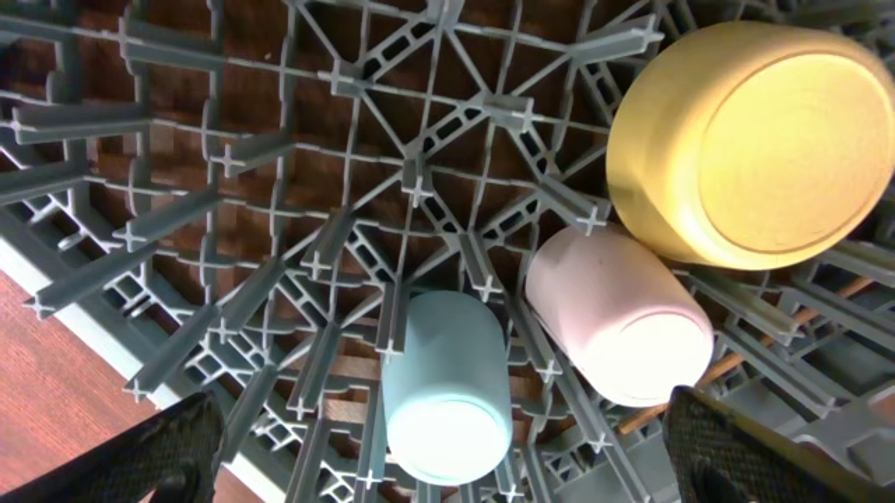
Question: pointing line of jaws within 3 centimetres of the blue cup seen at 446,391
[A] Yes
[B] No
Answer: B

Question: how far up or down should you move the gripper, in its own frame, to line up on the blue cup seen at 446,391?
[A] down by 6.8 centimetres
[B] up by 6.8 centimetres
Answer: A

